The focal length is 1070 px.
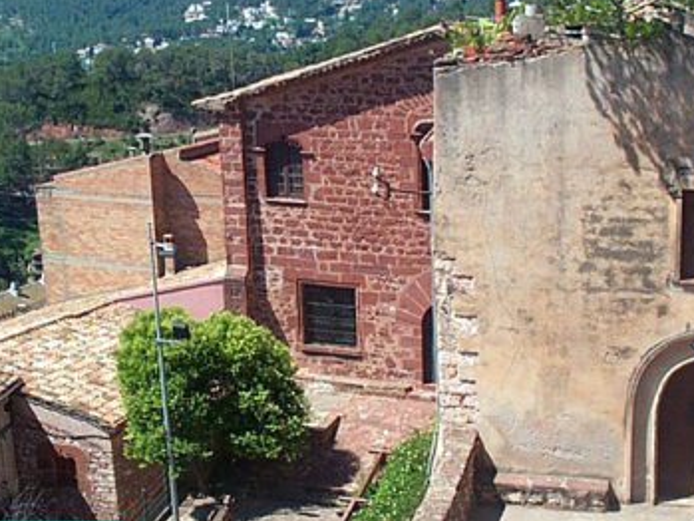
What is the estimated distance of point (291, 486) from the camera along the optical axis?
20.2 metres

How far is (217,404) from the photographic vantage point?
1971 cm

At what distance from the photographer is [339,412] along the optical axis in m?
22.0

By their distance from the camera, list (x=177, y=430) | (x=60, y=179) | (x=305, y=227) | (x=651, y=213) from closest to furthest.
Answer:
(x=651, y=213)
(x=177, y=430)
(x=305, y=227)
(x=60, y=179)

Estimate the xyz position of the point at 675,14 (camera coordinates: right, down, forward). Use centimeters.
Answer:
(367, -274, 1181)

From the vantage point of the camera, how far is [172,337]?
19.0 m

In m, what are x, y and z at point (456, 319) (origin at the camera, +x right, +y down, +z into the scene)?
(1.34, 0.72, 13.14)

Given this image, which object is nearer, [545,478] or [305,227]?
[545,478]

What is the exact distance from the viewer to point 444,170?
41.8 ft

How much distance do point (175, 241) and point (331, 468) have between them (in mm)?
11254

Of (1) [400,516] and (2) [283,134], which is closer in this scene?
(1) [400,516]

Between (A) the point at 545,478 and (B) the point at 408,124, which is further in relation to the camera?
(B) the point at 408,124

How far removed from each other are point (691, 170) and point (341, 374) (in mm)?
12279

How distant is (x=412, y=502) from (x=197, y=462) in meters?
7.22

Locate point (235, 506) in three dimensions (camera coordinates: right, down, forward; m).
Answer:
(-2.05, 4.52, 19.94)

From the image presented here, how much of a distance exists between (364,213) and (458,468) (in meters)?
10.3

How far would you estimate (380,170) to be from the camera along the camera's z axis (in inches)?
858

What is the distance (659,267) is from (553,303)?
1.29 m

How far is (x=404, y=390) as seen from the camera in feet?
74.0

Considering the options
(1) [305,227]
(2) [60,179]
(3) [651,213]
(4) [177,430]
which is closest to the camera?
(3) [651,213]

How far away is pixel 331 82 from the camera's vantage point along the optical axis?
2160 centimetres

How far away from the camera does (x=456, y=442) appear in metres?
13.2

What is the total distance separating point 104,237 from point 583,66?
2336 centimetres
